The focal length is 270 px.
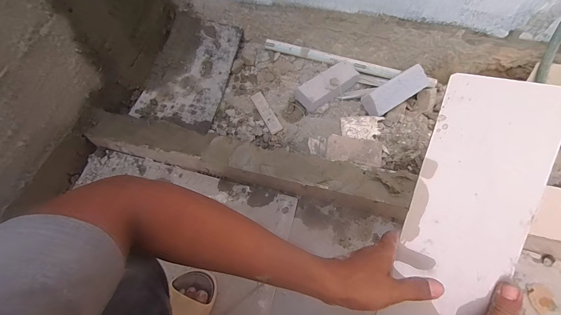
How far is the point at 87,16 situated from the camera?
64.0cm

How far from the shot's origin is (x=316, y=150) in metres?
0.804

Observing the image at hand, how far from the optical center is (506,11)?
656mm

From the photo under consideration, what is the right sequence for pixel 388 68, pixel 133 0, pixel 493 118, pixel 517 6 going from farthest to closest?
pixel 388 68
pixel 133 0
pixel 517 6
pixel 493 118

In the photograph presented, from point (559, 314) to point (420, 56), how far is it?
700mm

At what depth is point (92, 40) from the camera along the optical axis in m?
0.672

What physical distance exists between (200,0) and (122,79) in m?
0.356

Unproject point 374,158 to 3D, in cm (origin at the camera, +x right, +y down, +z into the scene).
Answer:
(25.4, 0.4, 73.3)

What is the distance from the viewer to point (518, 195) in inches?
11.80

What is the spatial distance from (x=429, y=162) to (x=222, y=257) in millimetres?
269

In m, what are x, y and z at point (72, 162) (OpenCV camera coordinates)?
(-0.549, 0.012, 0.716)

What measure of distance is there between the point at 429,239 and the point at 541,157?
14.6 cm

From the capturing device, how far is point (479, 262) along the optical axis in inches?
12.43

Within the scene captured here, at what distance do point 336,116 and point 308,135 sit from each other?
0.358ft

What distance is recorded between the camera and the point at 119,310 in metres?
0.239

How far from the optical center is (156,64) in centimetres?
88.2

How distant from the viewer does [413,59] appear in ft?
2.767

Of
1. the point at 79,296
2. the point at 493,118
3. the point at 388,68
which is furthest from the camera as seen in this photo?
the point at 388,68

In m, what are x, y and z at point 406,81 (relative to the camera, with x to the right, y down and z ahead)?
(0.368, -0.221, 0.790)

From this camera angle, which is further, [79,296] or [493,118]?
[493,118]

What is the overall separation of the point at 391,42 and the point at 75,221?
0.877m

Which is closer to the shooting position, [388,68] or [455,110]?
[455,110]
